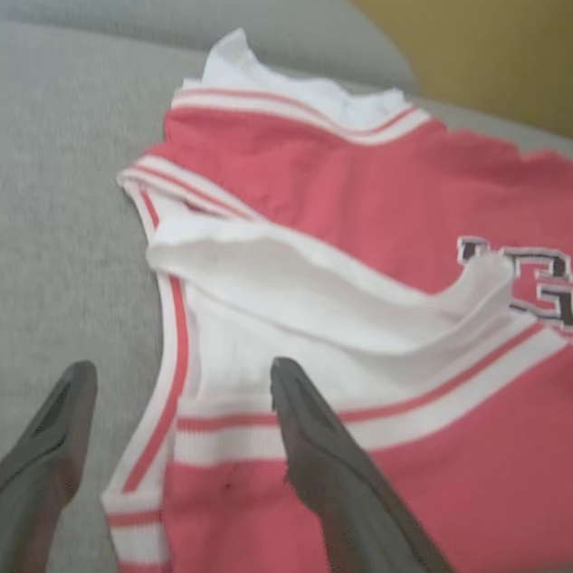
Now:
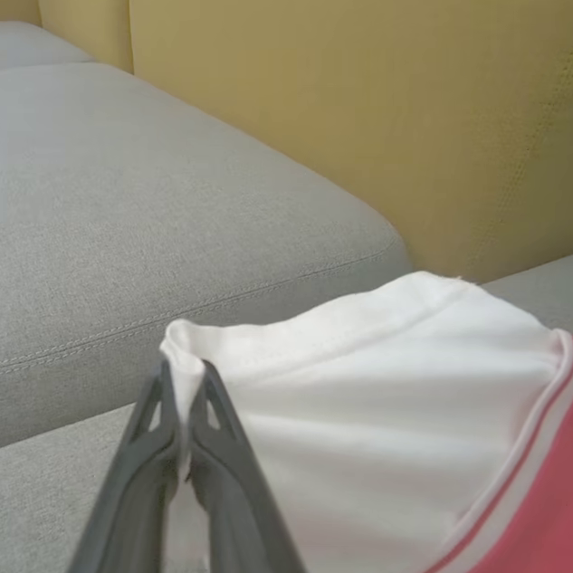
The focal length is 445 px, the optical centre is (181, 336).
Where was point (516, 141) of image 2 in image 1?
[535, 17]
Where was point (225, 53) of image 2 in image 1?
out of view
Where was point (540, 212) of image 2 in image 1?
[535, 96]
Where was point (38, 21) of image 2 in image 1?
out of view
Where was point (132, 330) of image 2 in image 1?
[176, 35]
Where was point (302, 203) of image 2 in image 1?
[349, 25]
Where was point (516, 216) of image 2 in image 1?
[514, 92]
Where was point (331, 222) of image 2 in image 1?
[365, 43]
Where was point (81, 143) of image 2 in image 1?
out of view
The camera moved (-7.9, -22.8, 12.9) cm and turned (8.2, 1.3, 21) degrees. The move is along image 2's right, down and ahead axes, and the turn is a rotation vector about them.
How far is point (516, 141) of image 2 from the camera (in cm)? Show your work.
Same point in image 1: (535, 17)
Lens distortion: too large to triangulate
Estimated depth ≈ 42.7 cm
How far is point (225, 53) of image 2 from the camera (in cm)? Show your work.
Same point in image 1: out of view, so can't triangulate
Estimated depth ≈ 81.0 cm
